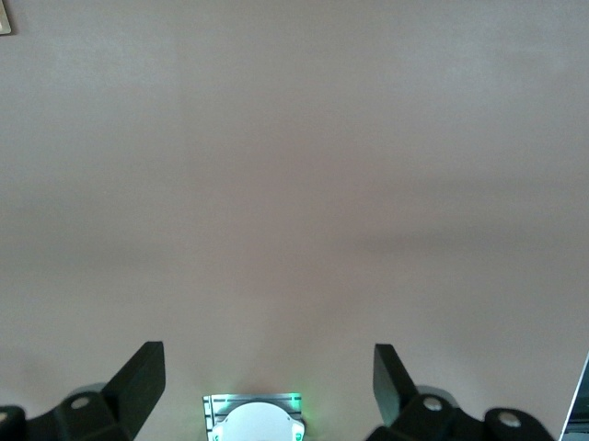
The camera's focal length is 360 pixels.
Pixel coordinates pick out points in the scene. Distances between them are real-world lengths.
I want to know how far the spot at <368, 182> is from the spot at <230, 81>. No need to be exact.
0.26 m

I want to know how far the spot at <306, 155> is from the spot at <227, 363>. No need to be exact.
0.42 m

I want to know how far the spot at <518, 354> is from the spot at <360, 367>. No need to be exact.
0.31 m

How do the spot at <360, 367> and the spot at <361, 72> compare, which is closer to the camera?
the spot at <361, 72>

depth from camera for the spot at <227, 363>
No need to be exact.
0.68 m

